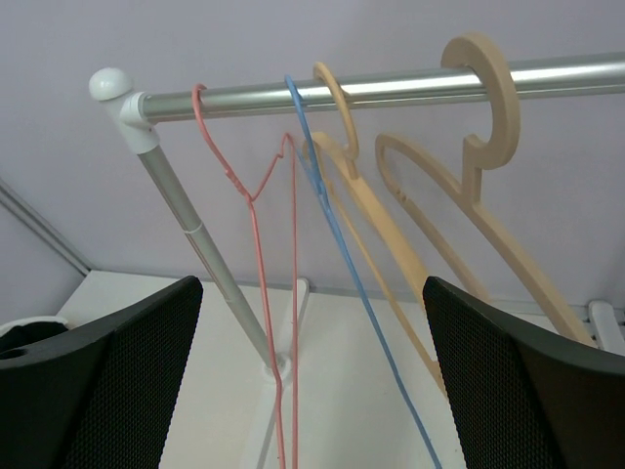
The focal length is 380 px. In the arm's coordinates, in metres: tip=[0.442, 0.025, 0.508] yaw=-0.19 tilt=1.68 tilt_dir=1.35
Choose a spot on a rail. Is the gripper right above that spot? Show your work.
Rail: pixel (391, 88)
Going straight down, the gripper lands: below the picture
Gap right in the picture: about 0.050 m
Gap up in the picture: about 0.127 m
Picture right, in the arm's axes = (cos(yaw), sin(yaw)) = (cos(-0.19), sin(-0.19)) = (0.982, -0.189)
Picture up, in the arm's axes = (-sin(yaw), cos(yaw)) = (0.189, 0.982)
Move = gap right * picture right + gap up * picture up = 0.050 * (0.982, -0.189) + 0.127 * (0.189, 0.982) = (0.073, 0.115) m
Target = tip + move = (0.442, 0.025) + (0.073, 0.115) = (0.515, 0.140) m
Distance to move = sqrt(0.073^2 + 0.115^2) = 0.136 m
Lined up (within 0.02 m)? 0.136 >= 0.02, so no
